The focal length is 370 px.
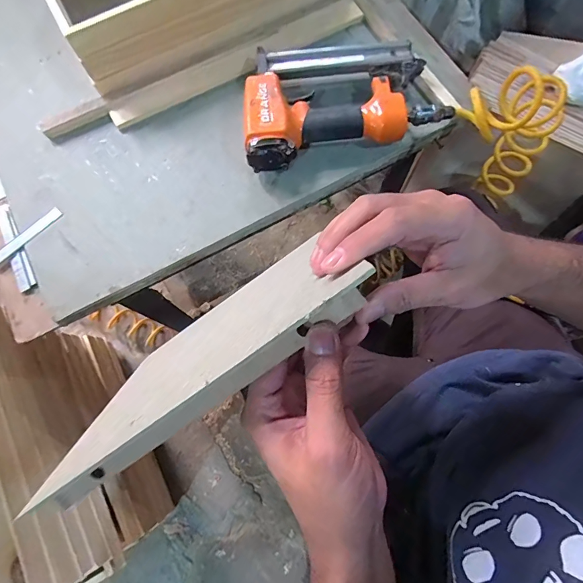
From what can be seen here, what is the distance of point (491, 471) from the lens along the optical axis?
303mm

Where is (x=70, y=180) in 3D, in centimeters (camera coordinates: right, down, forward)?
(-28.7, -14.4, 48.6)

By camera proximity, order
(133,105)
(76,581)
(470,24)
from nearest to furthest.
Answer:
(76,581) → (133,105) → (470,24)

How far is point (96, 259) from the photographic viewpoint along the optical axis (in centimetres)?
46.0

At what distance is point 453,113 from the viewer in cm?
46.1

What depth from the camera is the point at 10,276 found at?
46.3cm

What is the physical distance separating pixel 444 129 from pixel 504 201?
0.977 feet

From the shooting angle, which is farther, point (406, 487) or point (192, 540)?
point (192, 540)

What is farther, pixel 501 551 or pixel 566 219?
pixel 566 219

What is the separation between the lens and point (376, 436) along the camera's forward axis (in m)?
0.404

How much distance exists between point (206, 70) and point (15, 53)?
29.7 cm

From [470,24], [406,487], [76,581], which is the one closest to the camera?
[406,487]

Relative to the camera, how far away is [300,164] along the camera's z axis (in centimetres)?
48.1

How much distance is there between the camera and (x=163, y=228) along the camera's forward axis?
1.539 feet

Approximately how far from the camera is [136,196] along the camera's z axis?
18.95 inches

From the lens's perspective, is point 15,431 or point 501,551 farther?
point 15,431

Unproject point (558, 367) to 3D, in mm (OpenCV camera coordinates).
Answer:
(300, 86, 421)

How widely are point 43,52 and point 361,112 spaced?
0.476 metres

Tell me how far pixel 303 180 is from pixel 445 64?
273mm

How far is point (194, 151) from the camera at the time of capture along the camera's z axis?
0.496 meters

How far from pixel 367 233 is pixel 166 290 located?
0.737m

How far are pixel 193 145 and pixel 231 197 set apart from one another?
95mm

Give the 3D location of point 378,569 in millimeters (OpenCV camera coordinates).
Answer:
(50, 160, 216)
